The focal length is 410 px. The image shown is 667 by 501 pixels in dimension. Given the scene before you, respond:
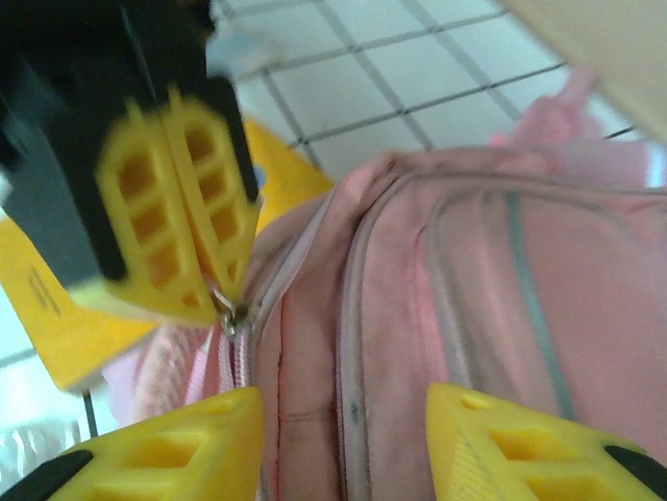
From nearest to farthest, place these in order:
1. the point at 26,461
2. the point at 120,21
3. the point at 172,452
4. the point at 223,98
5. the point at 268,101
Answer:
1. the point at 172,452
2. the point at 120,21
3. the point at 223,98
4. the point at 26,461
5. the point at 268,101

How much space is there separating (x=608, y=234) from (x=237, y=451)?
26.2 centimetres

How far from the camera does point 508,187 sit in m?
0.25

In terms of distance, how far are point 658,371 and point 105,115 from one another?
0.26m

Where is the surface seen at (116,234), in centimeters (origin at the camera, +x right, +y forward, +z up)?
(-5.1, 9.6, 0.5)

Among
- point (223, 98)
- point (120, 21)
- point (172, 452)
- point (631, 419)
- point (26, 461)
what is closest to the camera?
point (172, 452)

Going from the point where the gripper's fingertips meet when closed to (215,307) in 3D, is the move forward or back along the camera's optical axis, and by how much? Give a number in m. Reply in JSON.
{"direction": "forward", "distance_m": 0.032}

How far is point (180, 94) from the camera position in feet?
0.34

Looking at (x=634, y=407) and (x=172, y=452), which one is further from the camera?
(x=634, y=407)

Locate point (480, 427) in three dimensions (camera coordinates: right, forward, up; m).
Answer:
(0.025, 0.069, -0.029)

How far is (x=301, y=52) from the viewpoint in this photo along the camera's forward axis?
0.41 metres

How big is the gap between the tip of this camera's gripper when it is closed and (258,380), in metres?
0.05

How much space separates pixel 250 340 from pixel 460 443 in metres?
0.08

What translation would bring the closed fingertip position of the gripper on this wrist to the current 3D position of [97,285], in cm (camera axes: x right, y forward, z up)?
(-5.9, 0.5, 2.7)

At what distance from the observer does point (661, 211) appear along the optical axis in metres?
0.27

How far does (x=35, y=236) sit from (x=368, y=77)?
35.5 centimetres

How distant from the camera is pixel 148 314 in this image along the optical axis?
0.11 m

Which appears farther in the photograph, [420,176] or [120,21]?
[420,176]

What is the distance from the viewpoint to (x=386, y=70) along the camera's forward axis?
1.338 feet

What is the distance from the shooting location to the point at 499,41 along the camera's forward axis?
44.5 cm

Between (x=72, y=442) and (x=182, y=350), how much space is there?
15.8cm

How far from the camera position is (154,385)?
0.13m

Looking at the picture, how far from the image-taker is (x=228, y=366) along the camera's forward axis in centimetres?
12.6

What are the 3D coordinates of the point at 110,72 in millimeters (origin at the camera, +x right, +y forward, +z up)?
(-51, 94, 42)

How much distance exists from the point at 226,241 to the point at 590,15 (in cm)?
48.9

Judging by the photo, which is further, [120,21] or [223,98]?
[223,98]

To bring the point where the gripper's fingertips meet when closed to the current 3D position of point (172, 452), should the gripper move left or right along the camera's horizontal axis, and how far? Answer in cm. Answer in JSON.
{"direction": "left", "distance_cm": 3.1}
